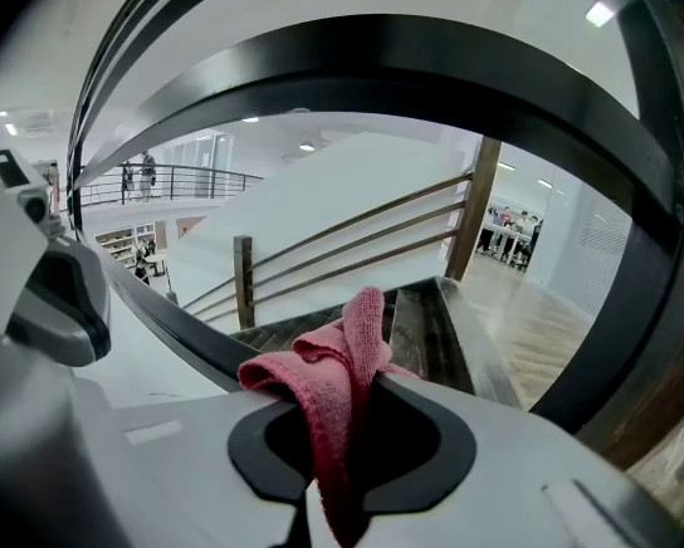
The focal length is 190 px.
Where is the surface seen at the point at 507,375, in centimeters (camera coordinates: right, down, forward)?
(45.6, 28.2, 37.2)

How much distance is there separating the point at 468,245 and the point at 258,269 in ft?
5.782

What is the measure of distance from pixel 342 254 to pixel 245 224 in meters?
1.024

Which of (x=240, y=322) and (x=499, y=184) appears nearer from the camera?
(x=240, y=322)

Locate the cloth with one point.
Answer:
(335, 371)

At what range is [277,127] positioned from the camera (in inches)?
201.31

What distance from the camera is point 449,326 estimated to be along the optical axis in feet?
2.127

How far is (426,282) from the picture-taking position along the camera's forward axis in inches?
46.32

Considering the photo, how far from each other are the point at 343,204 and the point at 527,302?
152.5 cm

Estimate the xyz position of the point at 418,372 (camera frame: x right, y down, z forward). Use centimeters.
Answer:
(25.5, 33.7, 56.4)

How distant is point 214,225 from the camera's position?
187.4cm

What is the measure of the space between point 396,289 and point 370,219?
20.68 inches

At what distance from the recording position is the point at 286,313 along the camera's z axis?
1.762 m

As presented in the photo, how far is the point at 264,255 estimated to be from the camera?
1713 millimetres

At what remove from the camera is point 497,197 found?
12.465 feet

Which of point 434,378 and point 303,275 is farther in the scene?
point 303,275

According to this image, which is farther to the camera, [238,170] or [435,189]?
[238,170]

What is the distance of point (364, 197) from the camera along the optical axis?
1.277m

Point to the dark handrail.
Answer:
[161, 314]
